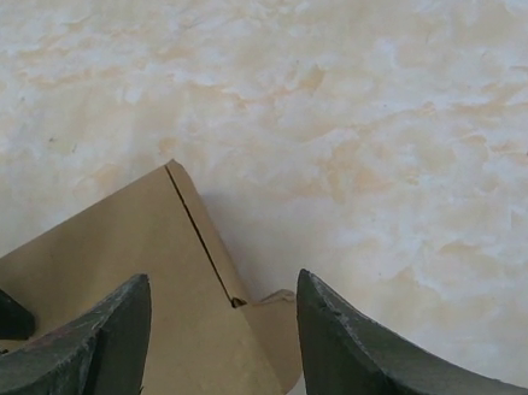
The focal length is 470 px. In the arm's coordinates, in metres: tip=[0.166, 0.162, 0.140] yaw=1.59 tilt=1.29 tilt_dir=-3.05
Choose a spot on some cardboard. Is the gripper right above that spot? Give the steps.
Cardboard: pixel (224, 353)
Going straight down, the gripper lands at: (272, 331)
Error right in the picture ≈ -0.021 m
Error up in the picture ≈ -0.011 m
Picture right, in the arm's axes = (cos(yaw), sin(yaw)) = (cos(1.59), sin(1.59)) = (-0.019, 1.000)
Picture up, in the arm's axes = (-sin(yaw), cos(yaw)) = (-1.000, -0.019)
Move = error right × picture right + error up × picture up = -0.021 × (-0.019, 1.000) + (-0.011) × (-1.000, -0.019) = (0.011, -0.021) m
Goal = tip + move = (0.166, 0.162) + (0.011, -0.021) = (0.177, 0.141) m
Length of the move = √(0.011² + (-0.021)²) = 0.024 m
Lined up (within 0.02 m)? 0.024 ≥ 0.02, so no
